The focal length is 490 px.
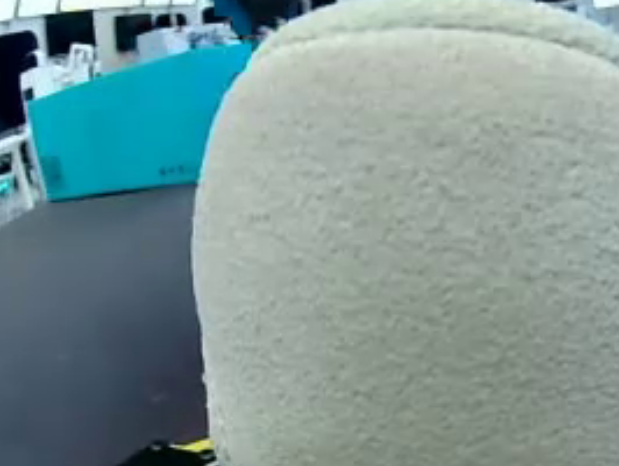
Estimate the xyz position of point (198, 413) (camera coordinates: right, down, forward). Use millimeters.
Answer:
(-48, 70, 185)

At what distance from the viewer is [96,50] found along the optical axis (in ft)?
19.500

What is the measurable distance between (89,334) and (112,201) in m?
0.307

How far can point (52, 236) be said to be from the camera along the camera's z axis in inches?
18.45

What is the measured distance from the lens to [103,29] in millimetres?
6007

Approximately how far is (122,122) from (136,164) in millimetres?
51

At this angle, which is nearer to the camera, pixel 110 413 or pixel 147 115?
pixel 110 413

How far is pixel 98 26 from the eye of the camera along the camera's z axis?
5.945m

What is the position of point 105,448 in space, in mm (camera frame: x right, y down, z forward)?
(-88, 82, 173)

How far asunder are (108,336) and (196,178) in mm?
295

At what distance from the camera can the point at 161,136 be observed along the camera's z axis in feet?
1.716

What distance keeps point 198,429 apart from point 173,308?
0.354ft

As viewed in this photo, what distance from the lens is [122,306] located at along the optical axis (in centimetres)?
29.0

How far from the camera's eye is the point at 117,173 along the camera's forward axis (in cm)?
56.6

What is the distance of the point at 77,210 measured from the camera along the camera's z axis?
1.773 ft

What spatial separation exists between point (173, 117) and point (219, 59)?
0.276 feet

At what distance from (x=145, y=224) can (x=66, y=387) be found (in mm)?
230

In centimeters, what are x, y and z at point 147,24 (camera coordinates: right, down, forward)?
(-258.8, -294.9, 660.1)

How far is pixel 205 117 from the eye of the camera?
51.6 cm
